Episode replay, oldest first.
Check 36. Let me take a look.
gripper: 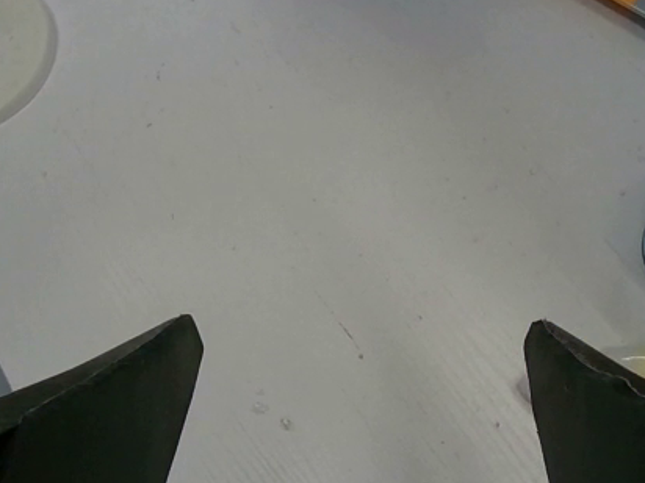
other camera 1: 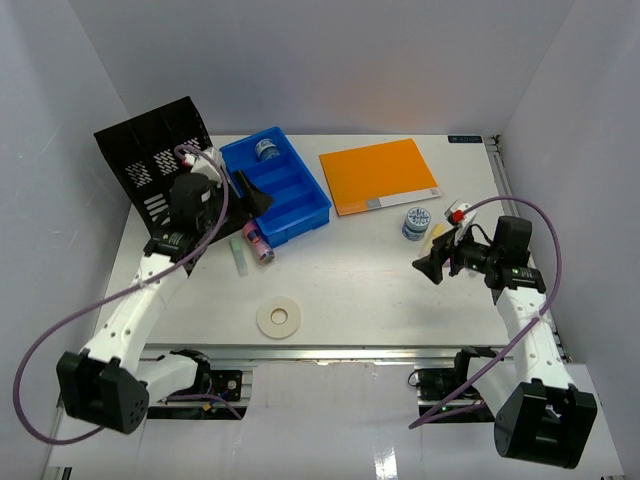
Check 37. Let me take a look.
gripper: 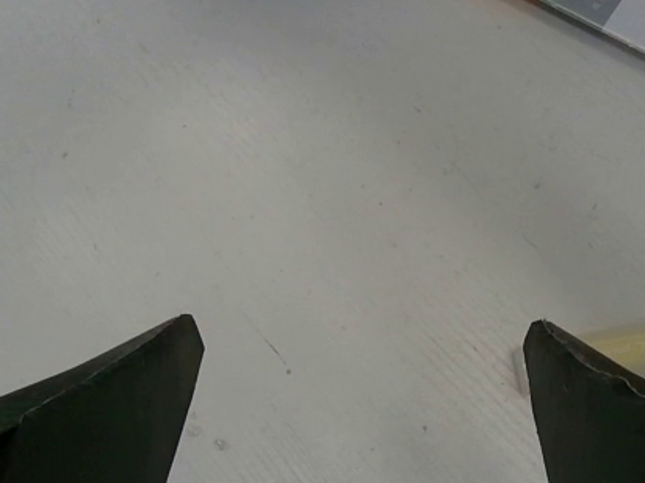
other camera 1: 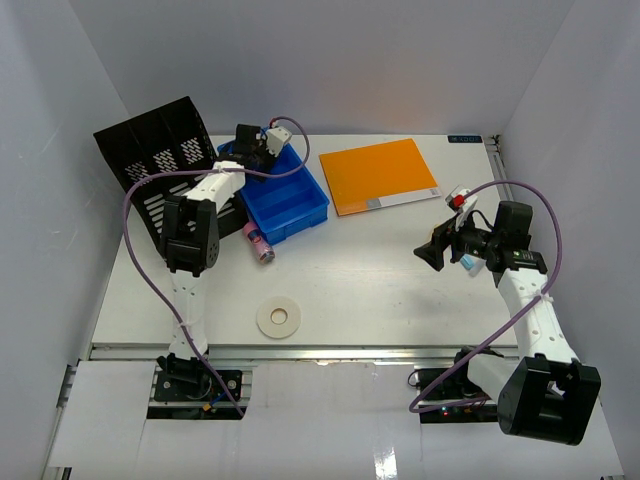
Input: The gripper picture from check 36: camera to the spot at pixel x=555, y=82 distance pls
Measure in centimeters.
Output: 33.1 cm
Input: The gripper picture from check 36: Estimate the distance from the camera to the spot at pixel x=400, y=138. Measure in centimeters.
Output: 33.6 cm
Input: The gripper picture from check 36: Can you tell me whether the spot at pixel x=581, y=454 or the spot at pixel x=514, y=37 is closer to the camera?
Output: The spot at pixel x=581, y=454
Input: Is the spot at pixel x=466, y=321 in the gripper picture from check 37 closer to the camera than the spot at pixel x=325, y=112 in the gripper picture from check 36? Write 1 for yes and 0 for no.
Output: 1
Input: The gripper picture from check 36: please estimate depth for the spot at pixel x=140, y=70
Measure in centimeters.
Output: 38.4 cm
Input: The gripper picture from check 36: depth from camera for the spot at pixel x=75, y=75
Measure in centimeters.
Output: 39.1 cm
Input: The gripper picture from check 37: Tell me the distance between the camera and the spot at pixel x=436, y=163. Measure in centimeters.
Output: 32.3 cm
